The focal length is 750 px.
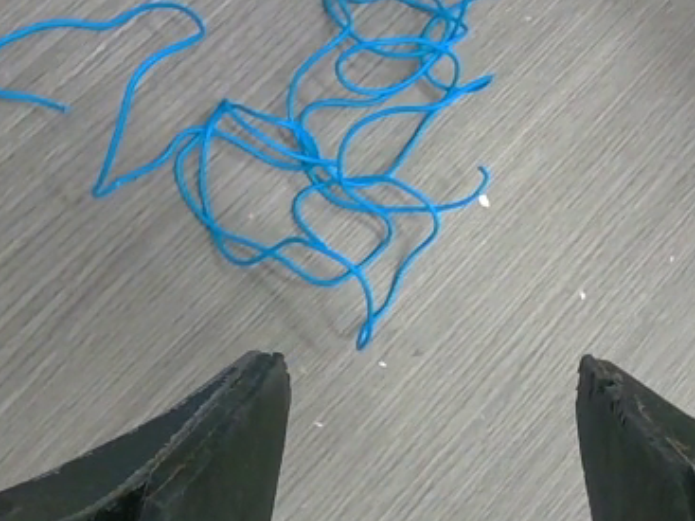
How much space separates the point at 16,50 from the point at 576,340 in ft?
0.81

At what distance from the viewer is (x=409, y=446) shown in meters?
0.30

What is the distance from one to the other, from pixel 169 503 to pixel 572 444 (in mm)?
267

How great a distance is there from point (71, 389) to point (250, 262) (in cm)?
7.8

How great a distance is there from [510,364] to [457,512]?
6.6 cm

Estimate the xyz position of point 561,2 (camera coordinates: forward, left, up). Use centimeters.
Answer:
(31.9, -9.4, 11.3)

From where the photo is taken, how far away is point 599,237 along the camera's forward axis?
322mm

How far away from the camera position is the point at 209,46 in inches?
11.43

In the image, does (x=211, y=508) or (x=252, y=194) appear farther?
(x=252, y=194)

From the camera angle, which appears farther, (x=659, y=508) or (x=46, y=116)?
(x=46, y=116)

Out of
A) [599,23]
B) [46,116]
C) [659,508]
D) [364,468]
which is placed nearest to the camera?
[659,508]

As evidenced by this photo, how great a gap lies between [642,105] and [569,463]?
16.5cm

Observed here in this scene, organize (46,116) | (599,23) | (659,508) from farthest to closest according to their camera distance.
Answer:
1. (599,23)
2. (46,116)
3. (659,508)

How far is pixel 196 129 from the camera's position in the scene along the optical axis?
0.29 m

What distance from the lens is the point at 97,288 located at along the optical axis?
282 millimetres

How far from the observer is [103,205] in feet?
0.93

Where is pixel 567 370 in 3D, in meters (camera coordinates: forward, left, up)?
(0.318, -0.097, -0.048)

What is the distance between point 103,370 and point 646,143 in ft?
0.81

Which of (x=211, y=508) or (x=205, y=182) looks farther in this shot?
(x=205, y=182)

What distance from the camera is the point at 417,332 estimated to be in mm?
305

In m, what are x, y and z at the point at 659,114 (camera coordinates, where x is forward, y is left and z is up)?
(0.328, -0.144, 0.067)

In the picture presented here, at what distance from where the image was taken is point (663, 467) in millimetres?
86

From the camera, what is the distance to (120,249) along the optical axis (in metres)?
0.28
